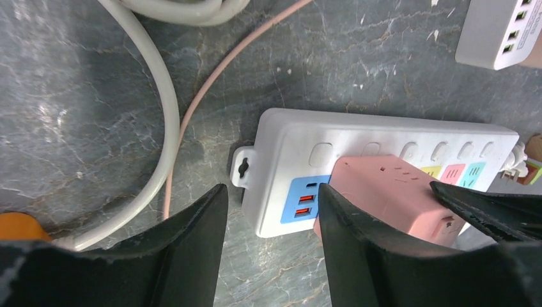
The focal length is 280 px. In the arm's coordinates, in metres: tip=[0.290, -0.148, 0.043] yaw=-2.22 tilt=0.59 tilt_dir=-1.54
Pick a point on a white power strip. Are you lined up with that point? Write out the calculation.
White power strip: pixel (457, 150)
Spot straight below the gripper: (264, 180)
Error right in the picture ≈ 0.173 m
Error up in the picture ≈ -0.022 m, ignoring height (the point only appears above the landing spot because of the viewpoint)
Picture right, in the arm's axes = (cos(yaw), sin(yaw)) = (cos(-2.22), sin(-2.22)) = (-0.605, -0.797)
Picture up, in the arm's axes = (-sin(yaw), cos(yaw)) = (0.797, -0.605)
Move = error right * picture right + error up * picture up = 0.173 * (-0.605, -0.797) + (-0.022) * (0.797, -0.605) = (-0.122, -0.125) m
New position = tip + move = (0.290, -0.148) + (-0.122, -0.125) = (0.168, -0.273) m
Length of the move = sqrt((-0.122)^2 + (-0.125)^2) = 0.175 m
Lined up (within 0.02 m)? 0.175 >= 0.02, so no
